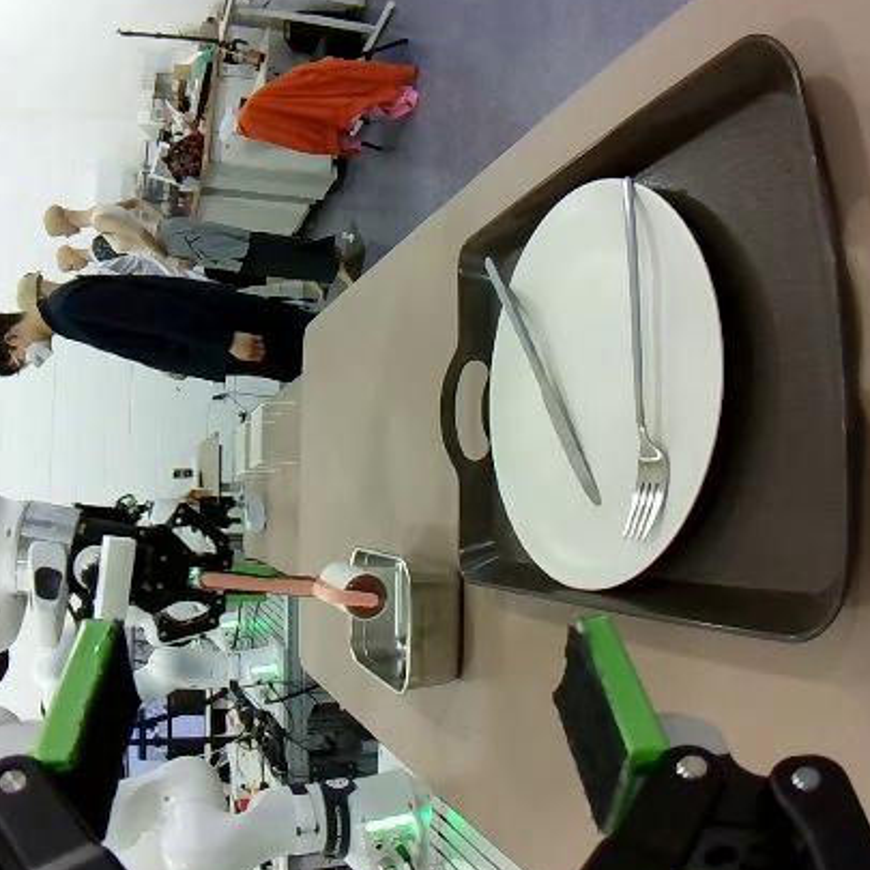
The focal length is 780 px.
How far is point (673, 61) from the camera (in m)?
0.43
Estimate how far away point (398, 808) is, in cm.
110.6
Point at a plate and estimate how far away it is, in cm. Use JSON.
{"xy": [568, 282], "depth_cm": 52.1}
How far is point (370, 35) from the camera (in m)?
3.62
